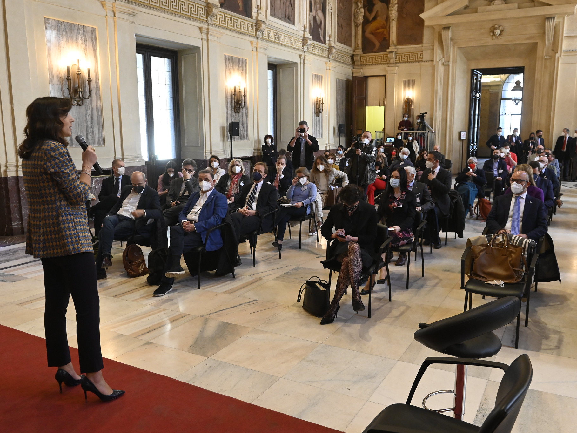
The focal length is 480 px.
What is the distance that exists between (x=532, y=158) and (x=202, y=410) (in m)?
12.9

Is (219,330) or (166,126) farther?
(166,126)

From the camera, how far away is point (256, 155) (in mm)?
13469

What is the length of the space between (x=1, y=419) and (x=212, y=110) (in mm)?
9380

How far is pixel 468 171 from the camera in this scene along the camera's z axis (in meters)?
9.20

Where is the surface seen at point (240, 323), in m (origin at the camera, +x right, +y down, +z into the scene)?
(-0.45, 1.00, 4.54)

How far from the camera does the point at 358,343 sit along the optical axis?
4.10m

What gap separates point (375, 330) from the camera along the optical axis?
172 inches

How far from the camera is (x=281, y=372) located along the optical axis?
3.61m

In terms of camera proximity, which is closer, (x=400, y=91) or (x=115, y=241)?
(x=115, y=241)

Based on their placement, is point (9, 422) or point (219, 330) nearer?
point (9, 422)

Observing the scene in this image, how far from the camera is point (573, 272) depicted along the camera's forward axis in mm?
6087

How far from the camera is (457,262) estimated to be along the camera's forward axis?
260 inches

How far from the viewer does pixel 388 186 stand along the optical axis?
6.17 metres

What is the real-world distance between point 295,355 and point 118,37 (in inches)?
296

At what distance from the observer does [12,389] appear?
10.9 feet

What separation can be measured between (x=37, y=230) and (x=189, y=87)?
9122mm

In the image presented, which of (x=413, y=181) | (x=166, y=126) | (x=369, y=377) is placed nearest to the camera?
(x=369, y=377)

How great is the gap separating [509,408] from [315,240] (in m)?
6.65

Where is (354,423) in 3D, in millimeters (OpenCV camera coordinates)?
(402, 1265, 2947)

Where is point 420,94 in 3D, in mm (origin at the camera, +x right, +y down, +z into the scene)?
(4928, -4558, 17955)

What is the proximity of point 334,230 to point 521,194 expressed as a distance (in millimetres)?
2009

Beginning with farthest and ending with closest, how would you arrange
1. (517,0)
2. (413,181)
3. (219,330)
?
(517,0), (413,181), (219,330)
